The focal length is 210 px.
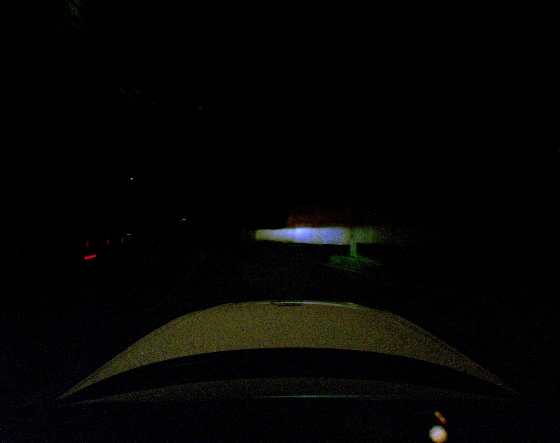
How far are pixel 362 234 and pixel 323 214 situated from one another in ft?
12.8

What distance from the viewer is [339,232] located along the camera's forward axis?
18148 mm

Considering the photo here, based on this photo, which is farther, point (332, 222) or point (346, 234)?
point (332, 222)

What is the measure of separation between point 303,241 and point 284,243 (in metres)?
2.16

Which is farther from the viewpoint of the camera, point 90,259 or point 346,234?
point 346,234

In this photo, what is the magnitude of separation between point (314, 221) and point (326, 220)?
1.39 metres

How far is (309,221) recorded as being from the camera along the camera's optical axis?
783 inches

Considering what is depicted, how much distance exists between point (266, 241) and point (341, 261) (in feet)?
55.1

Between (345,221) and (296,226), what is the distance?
556 centimetres

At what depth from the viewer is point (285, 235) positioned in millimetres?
21995

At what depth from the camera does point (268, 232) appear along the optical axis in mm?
24000

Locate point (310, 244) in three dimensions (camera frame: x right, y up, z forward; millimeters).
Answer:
(2582, -2300, 20259)

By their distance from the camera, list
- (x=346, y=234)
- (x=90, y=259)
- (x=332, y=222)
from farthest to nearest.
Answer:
1. (x=332, y=222)
2. (x=346, y=234)
3. (x=90, y=259)

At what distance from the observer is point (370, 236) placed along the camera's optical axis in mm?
16022

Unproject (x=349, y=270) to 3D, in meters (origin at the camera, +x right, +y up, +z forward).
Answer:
(2.18, -1.63, 6.97)

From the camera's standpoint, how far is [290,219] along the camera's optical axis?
21.7 m

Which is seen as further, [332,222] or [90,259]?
[332,222]

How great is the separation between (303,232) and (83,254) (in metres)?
17.8

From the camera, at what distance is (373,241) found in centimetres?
1561

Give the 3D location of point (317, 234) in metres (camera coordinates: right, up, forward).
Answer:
(3.08, -1.29, 19.20)

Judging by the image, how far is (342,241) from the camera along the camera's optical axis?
59.1 feet

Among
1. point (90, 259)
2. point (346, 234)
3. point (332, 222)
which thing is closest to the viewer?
point (90, 259)

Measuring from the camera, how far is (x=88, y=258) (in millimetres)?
4042
